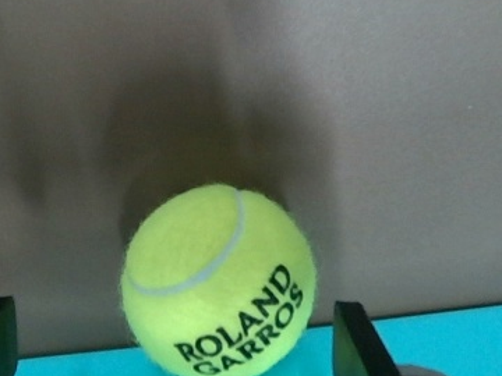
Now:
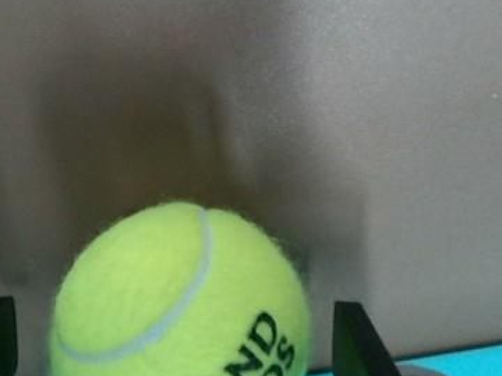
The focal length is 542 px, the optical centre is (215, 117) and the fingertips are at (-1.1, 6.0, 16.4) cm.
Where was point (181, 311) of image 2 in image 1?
[221, 261]
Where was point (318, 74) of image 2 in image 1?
[310, 64]
